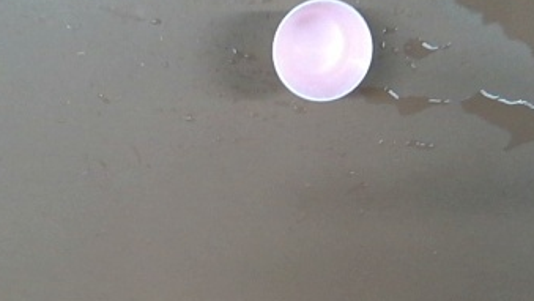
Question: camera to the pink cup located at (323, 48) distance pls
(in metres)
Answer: From where the picture was taken, the pink cup located at (323, 48) is about 0.502 m away.

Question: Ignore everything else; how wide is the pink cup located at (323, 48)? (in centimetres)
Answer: The pink cup located at (323, 48) has a width of 7.9 cm.

